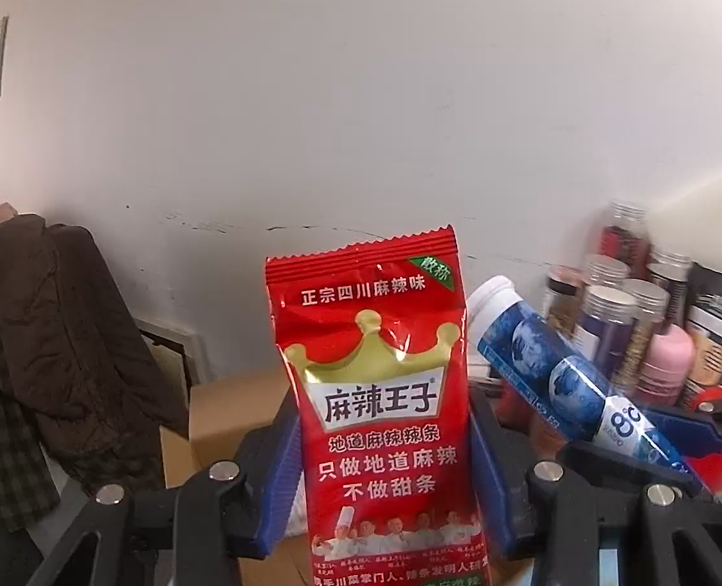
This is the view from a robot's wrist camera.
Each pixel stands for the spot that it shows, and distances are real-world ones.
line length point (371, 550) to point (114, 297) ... 0.82 meters.
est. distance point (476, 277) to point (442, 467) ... 0.52 meters.
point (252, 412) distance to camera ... 0.39 meters.
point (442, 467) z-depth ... 0.10 meters.
